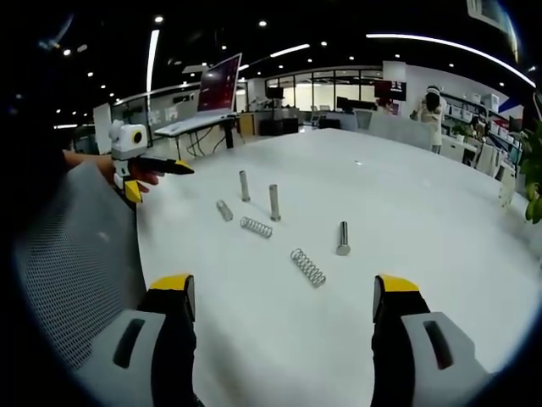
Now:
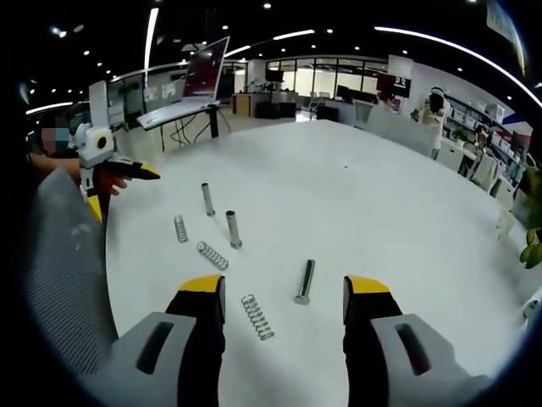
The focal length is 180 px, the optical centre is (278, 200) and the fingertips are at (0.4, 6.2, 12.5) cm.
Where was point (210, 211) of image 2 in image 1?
[245, 197]
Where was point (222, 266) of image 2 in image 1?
[267, 234]
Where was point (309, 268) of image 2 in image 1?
[344, 228]
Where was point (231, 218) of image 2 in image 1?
[273, 192]
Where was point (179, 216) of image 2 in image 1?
[220, 201]
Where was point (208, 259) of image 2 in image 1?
[253, 230]
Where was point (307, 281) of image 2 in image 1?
[344, 235]
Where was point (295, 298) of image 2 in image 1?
[336, 250]
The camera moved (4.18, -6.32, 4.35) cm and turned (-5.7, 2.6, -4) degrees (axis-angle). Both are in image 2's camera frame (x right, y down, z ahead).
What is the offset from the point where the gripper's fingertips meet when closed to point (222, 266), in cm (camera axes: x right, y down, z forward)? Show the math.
In image 1: (267, 234)
Lens distortion: too large to triangulate
Depth ≈ 20.8 cm
Right of the camera ≈ -7.0 cm
Down from the camera ≈ 8.3 cm
Offset = (right, down, depth) - fingertips = (-7.0, 8.3, 20.8) - (0.4, 6.2, 12.5) = (-7.4, 2.1, 8.3) cm
Is that point where the fingertips would close? no
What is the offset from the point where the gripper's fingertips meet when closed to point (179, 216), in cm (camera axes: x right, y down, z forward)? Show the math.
In image 1: (220, 201)
Lens distortion: noticeable, but triangulation still works here
Corrected for the turn = (220, 201) rotated by (5.7, -2.6, 4) degrees = (211, 178)
Disparity in y = 178 - 216 = -38 px
Pixels from centre = 178 - 200 = -22 px
Depth = (focal length · move down - pixels from centre · move ahead) / disparity = (180 · (-6.32) - (-22) · 4.35) / (-38) = (-1137.6 - (-95.7)) / (-38) = -1041.9 / (-38) = 27.4 cm
Right of the camera ≈ -16.9 cm
Down from the camera ≈ 2.8 cm
Offset = (right, down, depth) - fingertips = (-16.9, 2.8, 27.4) - (0.4, 6.2, 12.5) = (-17.3, -3.4, 14.9) cm
Is that point where the fingertips would close? no
